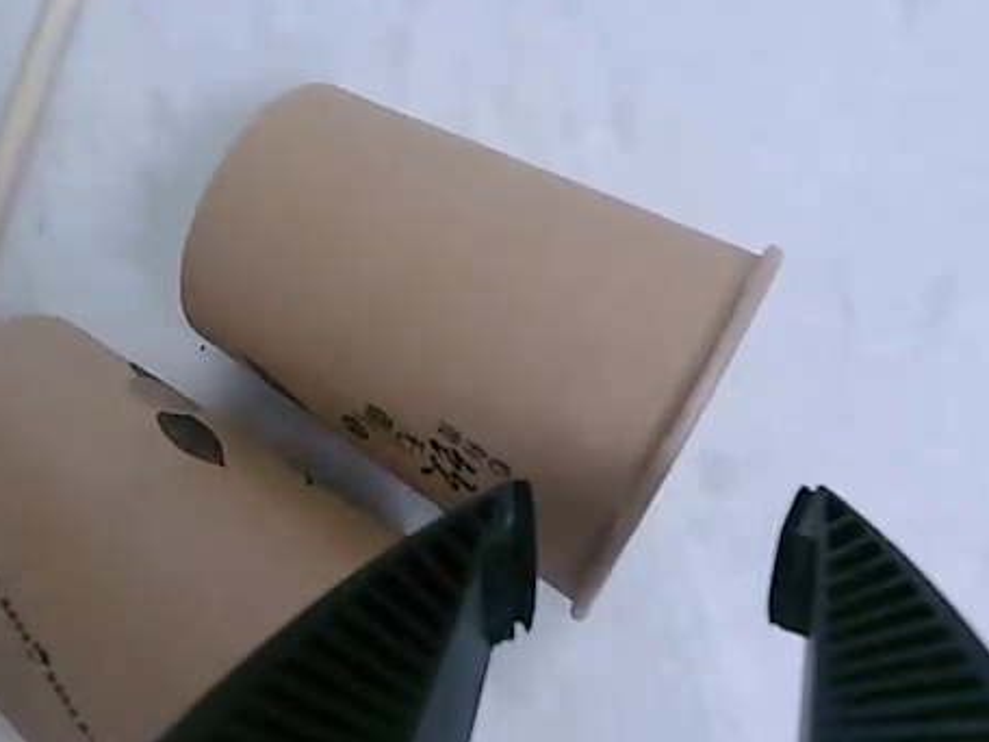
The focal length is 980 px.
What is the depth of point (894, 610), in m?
0.10
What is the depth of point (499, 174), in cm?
16.0
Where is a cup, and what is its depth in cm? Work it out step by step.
Location: (447, 376)
Opposite edges: (215, 176), (686, 437)
Apparent span = sqrt((686 - 215)^2 + (437 - 176)^2) = 538 px
Physical span: about 8.6 cm
Distance from the camera = focal length * physical span / apparent span = 980 * 8.6 / 538 = 15.7 cm
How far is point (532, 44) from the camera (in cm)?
20.7
